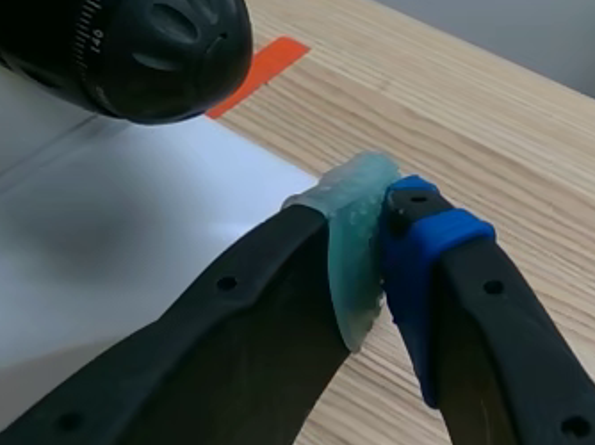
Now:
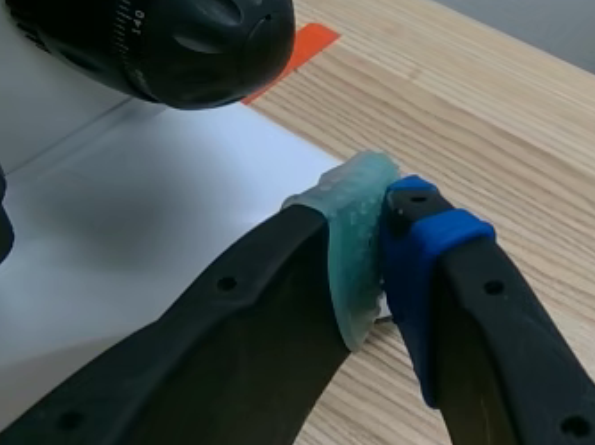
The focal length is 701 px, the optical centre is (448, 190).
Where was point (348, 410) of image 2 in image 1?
[316, 416]
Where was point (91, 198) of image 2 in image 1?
[58, 212]
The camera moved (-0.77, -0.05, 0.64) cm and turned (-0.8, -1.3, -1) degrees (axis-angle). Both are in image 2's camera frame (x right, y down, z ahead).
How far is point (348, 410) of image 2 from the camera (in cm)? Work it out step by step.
Match in image 1: (316, 416)
Lens distortion: small
With the camera's turn undone = (316, 416) rotated by (0.8, 1.3, 1) degrees = (329, 402)
Parallax in x = 329 - 348 = -19 px
Pixels from centre = 329 - 448 = -119 px
Depth = (focal length * move right - pixels from centre * move ahead) / parallax = (701 * (-0.77) - (-119) * 0.64) / (-19) = (-539.77 - (-76.16)) / (-19) = -463.61 / (-19) = 24.4 cm
